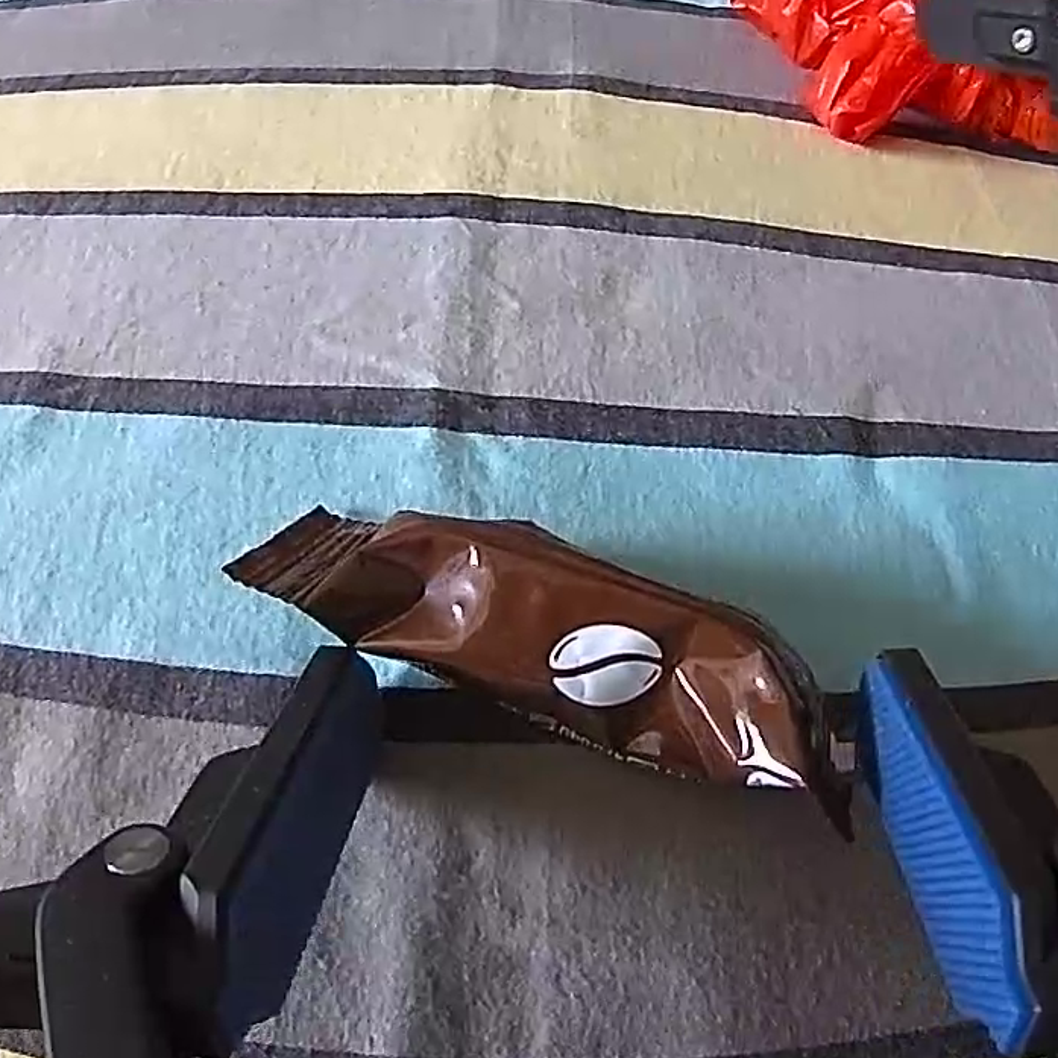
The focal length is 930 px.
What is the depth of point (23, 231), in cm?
16.3
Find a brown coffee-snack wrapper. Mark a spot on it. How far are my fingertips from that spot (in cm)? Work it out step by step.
Where the fingertips would meet: at (623, 664), depth ≈ 13.1 cm
Brown coffee-snack wrapper: at (577, 651), depth ≈ 11.1 cm
Forward = object depth − fingertip depth = 11.1 − 13.1 = -2.0 cm
Right of the fingertips ≈ -0.6 cm
Down from the fingertips ≈ -0.7 cm
Distance = √(forward² + right² + down²) = √((-2.0)² + (-0.6)² + (-0.7)²) = 2.2 cm
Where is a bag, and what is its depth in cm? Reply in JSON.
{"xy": [850, 29], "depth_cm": 22.0}
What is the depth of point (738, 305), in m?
0.176
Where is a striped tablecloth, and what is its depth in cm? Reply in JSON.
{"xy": [334, 272], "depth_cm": 16.7}
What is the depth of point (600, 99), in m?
0.213
